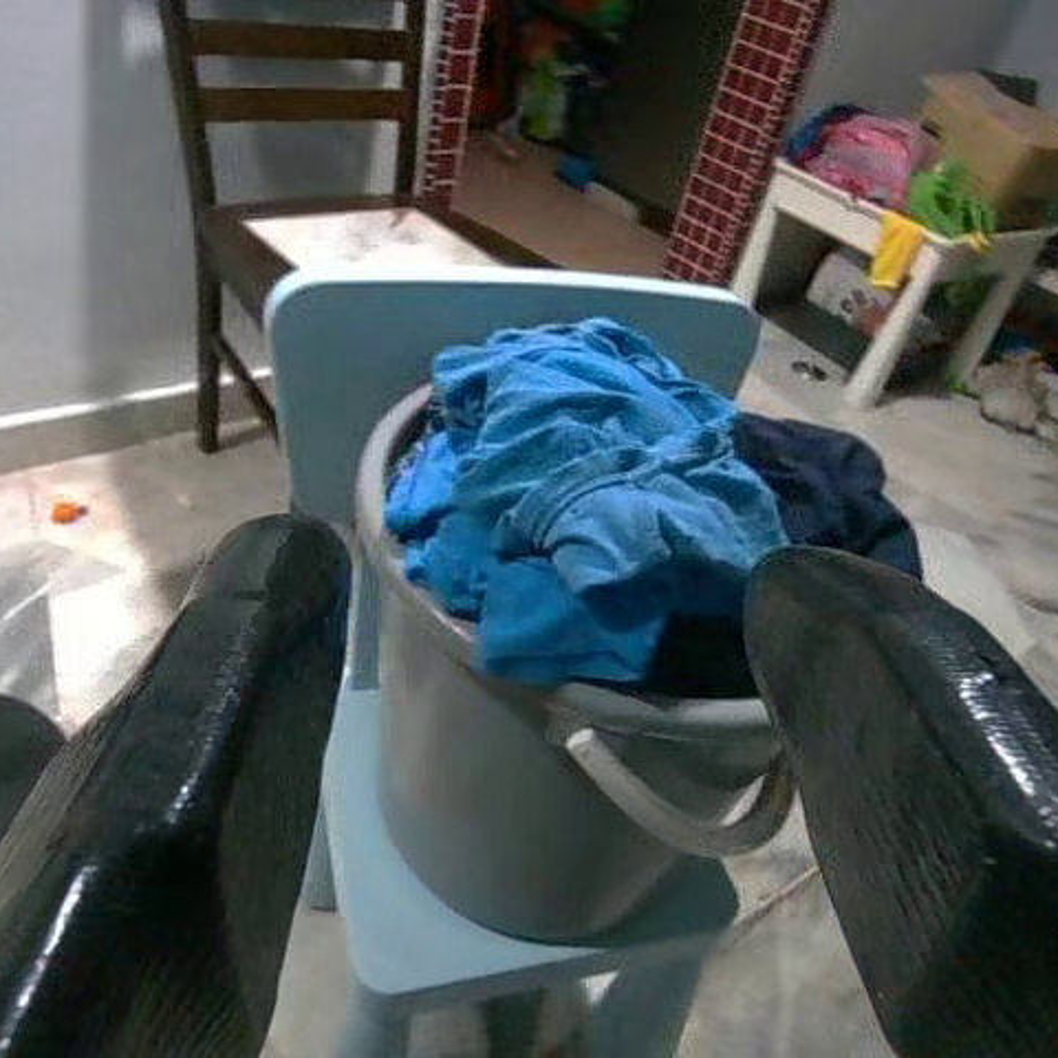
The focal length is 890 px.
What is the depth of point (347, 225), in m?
1.227
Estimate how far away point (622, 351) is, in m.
0.540
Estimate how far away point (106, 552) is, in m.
1.253
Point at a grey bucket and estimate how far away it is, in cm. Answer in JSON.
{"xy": [591, 770], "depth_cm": 41.4}
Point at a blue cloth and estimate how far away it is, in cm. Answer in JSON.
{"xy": [578, 505], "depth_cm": 38.3}
